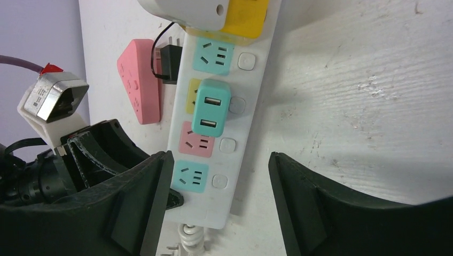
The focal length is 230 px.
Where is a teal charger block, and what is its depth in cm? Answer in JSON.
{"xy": [214, 93], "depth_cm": 18.9}
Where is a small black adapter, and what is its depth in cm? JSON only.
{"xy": [172, 50], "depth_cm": 30.8}
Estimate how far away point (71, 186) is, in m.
0.22
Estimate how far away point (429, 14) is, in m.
0.15
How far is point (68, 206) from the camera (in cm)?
6.2
